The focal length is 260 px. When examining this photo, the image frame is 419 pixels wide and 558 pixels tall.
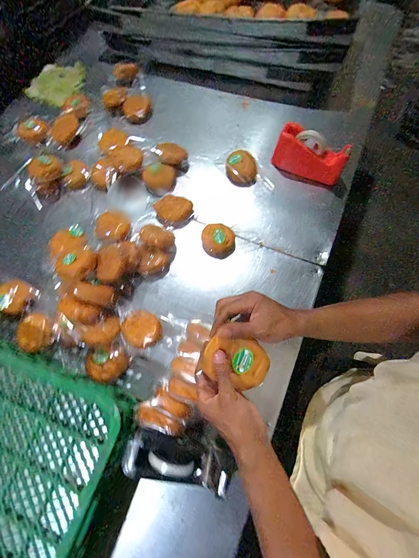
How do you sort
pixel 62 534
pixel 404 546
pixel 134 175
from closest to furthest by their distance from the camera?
pixel 404 546
pixel 62 534
pixel 134 175

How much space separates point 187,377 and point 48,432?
35.9 cm

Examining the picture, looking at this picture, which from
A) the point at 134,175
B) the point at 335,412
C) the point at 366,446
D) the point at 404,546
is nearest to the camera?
the point at 404,546

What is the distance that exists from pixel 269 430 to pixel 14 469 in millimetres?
564

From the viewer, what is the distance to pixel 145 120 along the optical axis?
2.985 feet

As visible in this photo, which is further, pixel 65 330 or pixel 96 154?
pixel 96 154

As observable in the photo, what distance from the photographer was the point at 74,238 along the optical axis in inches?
25.96

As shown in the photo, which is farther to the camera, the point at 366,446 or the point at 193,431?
the point at 193,431

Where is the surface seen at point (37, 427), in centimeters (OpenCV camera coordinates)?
(-39.1, 33.9, 58.2)

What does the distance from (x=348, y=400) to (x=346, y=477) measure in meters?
0.124

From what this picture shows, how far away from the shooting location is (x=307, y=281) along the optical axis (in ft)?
2.230

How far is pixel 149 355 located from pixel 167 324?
0.275 ft

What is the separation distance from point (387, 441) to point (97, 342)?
547 mm

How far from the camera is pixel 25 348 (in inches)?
23.96

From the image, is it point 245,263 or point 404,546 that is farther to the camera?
point 245,263

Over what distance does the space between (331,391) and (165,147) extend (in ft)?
2.535

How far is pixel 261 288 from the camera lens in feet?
2.275

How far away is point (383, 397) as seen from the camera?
327 millimetres

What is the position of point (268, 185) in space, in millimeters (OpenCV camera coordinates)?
(177, -284, 774)

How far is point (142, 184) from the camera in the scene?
780 mm

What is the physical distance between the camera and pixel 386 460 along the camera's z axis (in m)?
0.271

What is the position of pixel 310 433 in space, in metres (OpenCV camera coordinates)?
(0.210, 0.322, 0.533)

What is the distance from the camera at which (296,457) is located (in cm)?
53.6
